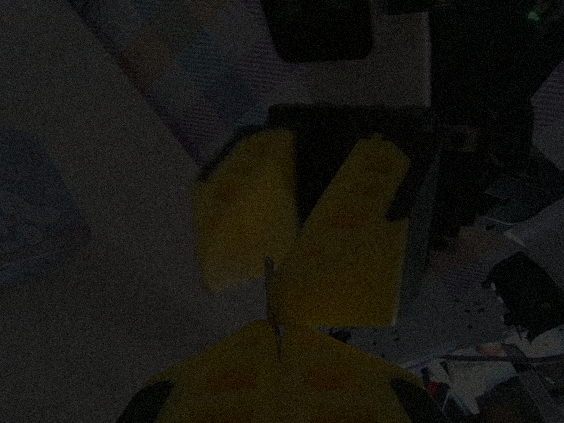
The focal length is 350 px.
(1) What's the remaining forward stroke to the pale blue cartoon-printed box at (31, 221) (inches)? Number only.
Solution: 7.7
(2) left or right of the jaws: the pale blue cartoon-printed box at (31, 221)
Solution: left
